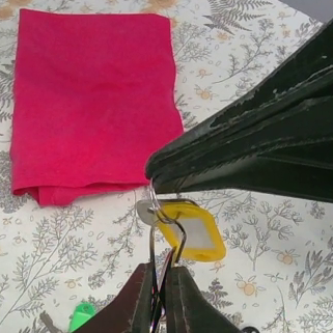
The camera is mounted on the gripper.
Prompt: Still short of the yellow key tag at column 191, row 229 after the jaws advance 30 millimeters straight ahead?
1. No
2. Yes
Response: 1. No

